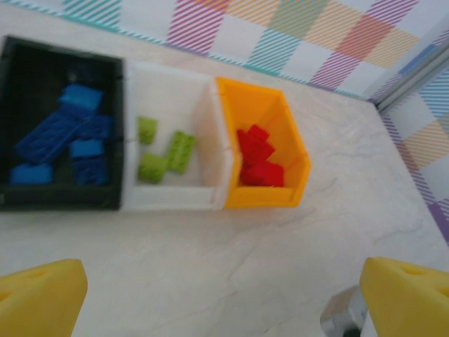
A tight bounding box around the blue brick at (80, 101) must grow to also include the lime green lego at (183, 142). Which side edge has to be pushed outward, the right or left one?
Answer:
right
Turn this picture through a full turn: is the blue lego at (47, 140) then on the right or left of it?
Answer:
left
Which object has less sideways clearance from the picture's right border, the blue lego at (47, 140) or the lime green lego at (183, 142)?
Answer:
the lime green lego
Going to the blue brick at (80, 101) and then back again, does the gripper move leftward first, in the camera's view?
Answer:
yes
